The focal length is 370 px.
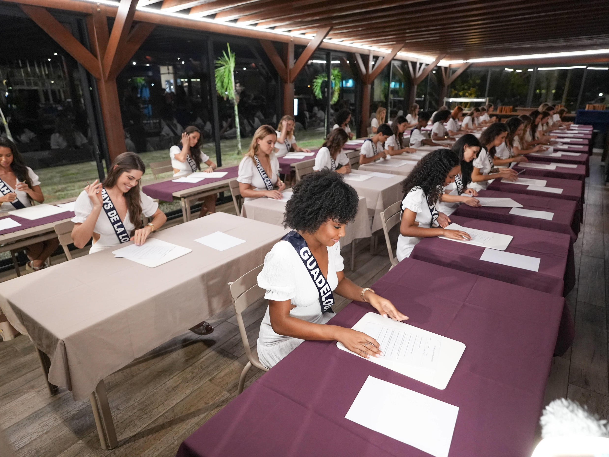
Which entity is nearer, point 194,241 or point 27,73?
point 194,241

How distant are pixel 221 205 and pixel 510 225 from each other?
425 centimetres

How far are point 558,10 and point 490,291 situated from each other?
200 inches

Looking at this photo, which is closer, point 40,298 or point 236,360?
point 40,298

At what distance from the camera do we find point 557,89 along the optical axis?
1210cm

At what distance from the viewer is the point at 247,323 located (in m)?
2.87

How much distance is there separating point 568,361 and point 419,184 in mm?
1524

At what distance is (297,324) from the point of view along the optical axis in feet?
4.65

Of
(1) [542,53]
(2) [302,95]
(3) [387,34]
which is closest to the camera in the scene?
(3) [387,34]

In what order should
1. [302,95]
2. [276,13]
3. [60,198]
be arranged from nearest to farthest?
1. [276,13]
2. [60,198]
3. [302,95]

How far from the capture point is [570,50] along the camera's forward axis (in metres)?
9.67

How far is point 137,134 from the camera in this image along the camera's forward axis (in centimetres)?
498

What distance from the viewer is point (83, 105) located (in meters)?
4.10

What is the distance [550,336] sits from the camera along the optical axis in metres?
1.37

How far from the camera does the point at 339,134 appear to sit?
13.9 ft

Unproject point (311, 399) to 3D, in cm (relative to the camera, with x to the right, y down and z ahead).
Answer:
(2, 51, 108)

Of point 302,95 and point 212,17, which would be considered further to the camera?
point 302,95

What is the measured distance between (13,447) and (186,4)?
454 centimetres

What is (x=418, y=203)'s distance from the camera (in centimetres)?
248

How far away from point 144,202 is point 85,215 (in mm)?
422

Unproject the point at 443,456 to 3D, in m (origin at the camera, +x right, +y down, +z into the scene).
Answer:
(0.35, 0.57, 0.91)

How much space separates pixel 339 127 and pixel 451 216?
2843 millimetres

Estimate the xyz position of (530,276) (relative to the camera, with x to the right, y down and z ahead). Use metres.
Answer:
(1.16, 0.24, 1.88)
